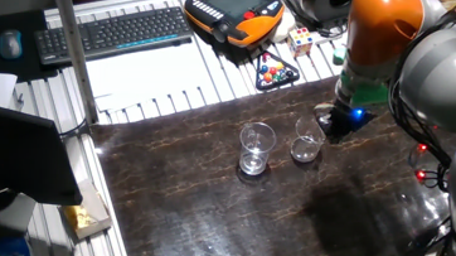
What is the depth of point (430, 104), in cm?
84.9
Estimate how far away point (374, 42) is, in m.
0.984
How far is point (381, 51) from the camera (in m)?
1.000
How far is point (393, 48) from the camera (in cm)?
99.2
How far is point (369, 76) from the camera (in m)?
1.076
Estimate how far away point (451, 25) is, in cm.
95.5
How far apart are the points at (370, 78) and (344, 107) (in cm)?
12.3
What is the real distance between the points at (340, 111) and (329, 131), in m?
0.082
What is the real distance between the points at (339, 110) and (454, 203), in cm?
49.0
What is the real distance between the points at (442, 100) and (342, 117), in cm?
42.2
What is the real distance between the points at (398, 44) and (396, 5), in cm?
6.9
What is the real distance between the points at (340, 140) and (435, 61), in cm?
49.6
